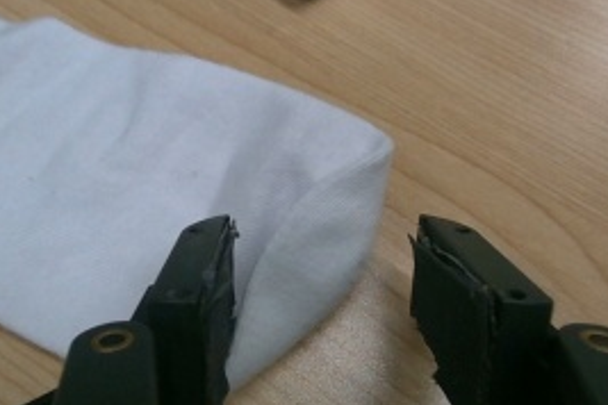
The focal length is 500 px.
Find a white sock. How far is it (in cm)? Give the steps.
Location: (21, 149)
Opposite edges: (7, 327), (105, 43)
Apparent size = sqrt((105 - 7)**2 + (327 - 43)**2) = 300 px
True size ~ 7.6 cm
Distance = focal length * true size / apparent size = 500 * 7.6 / 300 = 12.7 cm
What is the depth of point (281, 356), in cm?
10.2
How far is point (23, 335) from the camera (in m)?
0.111
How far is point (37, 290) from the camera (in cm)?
11.3
